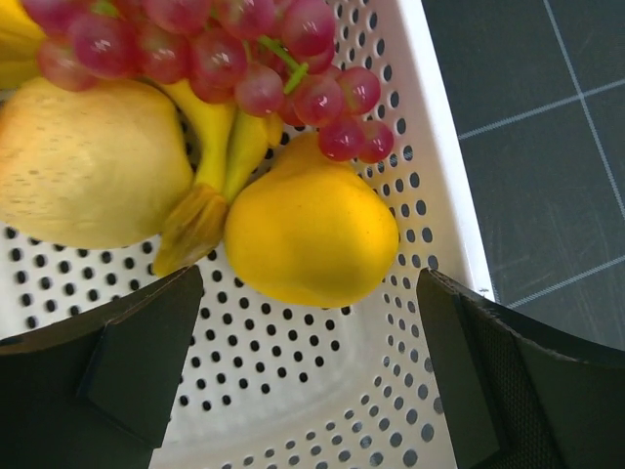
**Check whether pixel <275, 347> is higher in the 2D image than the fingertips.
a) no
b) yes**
a)

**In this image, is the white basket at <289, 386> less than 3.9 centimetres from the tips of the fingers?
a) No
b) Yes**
a)

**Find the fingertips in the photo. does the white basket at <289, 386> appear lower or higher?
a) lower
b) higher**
a)

